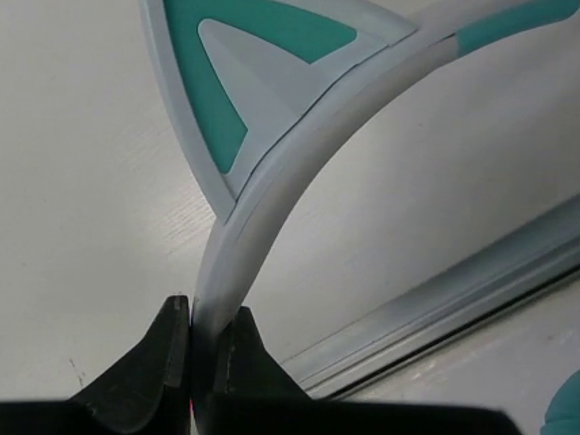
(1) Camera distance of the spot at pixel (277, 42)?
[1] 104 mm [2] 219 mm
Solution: 1
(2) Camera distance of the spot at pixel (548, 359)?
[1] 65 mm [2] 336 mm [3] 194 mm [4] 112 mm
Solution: 2
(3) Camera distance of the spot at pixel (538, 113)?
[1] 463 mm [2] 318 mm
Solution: 2
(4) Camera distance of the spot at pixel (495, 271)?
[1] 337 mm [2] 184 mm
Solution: 1
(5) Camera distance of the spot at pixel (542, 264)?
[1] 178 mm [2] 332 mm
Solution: 2
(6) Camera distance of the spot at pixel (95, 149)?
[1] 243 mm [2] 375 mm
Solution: 2
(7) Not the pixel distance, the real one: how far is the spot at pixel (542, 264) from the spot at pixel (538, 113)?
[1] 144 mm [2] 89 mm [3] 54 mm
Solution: 2
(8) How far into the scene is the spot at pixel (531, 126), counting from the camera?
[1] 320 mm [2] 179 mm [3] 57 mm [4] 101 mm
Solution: 1
